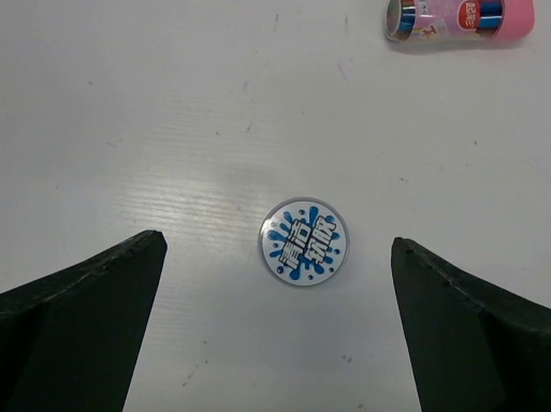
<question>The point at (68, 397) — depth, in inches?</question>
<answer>3.6</answer>
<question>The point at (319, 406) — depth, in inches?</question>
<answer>13.6</answer>
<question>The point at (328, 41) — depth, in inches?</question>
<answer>14.8</answer>
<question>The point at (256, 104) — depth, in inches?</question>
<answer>14.5</answer>
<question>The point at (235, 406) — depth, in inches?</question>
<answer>13.5</answer>
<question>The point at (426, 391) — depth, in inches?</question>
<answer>4.3</answer>
